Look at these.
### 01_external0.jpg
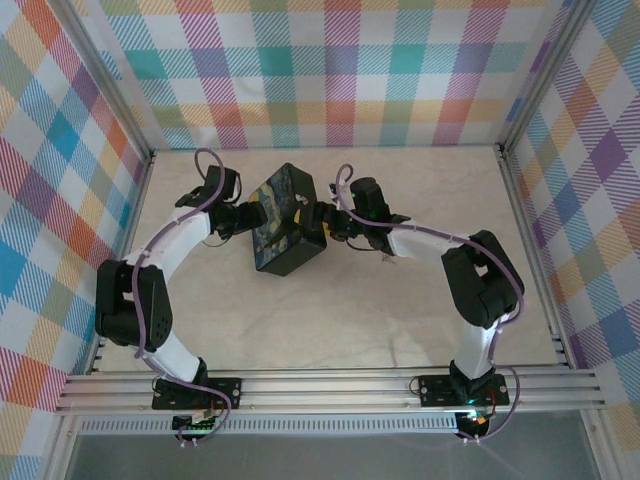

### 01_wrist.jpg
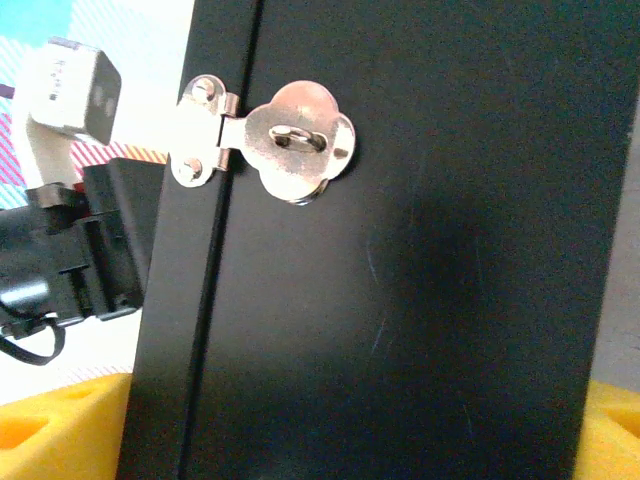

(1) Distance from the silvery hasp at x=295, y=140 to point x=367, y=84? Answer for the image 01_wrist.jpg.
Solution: About 0.8 inches
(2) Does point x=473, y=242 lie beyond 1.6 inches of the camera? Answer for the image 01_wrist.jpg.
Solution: Yes
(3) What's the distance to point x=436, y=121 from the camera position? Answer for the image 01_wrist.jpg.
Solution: About 3.2 inches
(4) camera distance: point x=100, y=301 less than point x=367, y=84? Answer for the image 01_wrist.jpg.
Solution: No
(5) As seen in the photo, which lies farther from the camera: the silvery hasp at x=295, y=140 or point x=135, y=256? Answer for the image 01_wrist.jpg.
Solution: Point x=135, y=256
